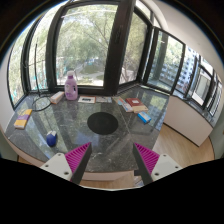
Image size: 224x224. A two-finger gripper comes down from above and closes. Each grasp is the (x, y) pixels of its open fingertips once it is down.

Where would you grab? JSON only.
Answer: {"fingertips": [[45, 139], [57, 141]]}

